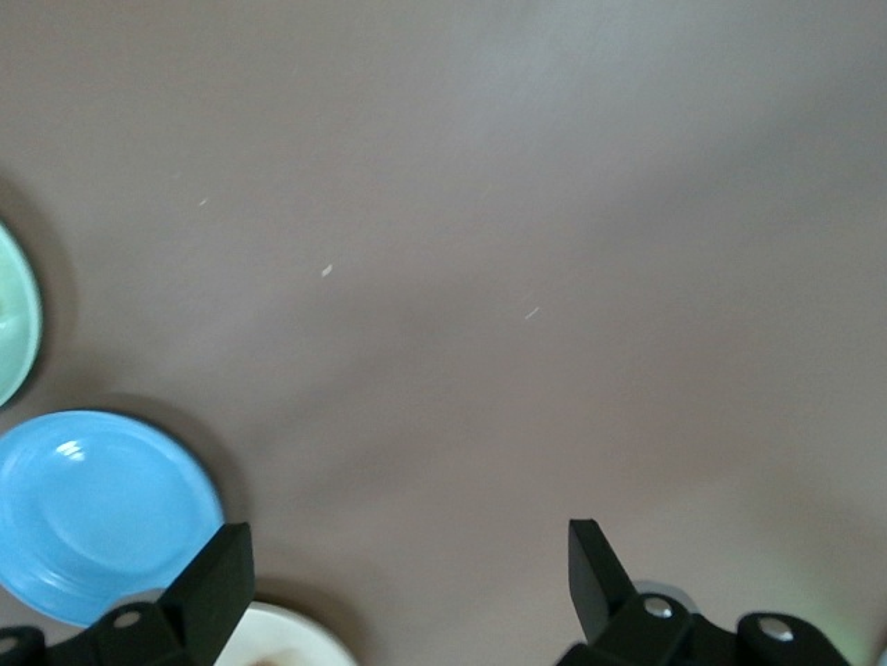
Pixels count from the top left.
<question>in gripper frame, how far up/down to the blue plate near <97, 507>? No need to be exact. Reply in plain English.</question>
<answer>The gripper's vertical error to the blue plate near <97, 507>, expressed in its own frame, is 11 cm down.</answer>
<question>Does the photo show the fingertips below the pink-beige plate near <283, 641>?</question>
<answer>No.</answer>
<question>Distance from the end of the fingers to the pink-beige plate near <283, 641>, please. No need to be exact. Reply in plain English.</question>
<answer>The pink-beige plate near <283, 641> is located 40 cm from the end effector's fingertips.</answer>
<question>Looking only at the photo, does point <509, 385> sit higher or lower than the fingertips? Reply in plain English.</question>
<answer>Point <509, 385> is higher in the photo.</answer>
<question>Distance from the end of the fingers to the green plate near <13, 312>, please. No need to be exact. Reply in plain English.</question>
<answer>The green plate near <13, 312> is located 40 cm from the end effector's fingertips.</answer>
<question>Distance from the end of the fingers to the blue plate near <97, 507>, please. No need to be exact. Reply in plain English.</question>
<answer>The blue plate near <97, 507> is located 40 cm from the end effector's fingertips.</answer>
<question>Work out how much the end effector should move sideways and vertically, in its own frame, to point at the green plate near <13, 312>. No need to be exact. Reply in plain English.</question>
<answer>The sideways and vertical offset from the gripper's axis to the green plate near <13, 312> is 31 cm to the left and 5 cm up.</answer>
